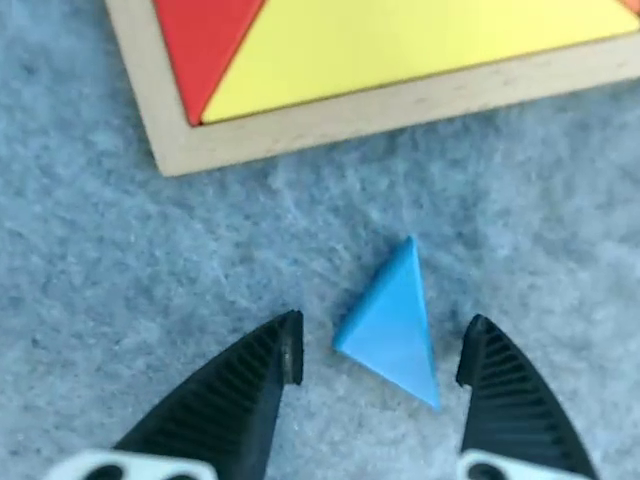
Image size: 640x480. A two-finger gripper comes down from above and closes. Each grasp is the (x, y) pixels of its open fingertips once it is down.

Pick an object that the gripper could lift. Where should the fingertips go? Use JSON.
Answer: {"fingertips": [[306, 374], [477, 296]]}

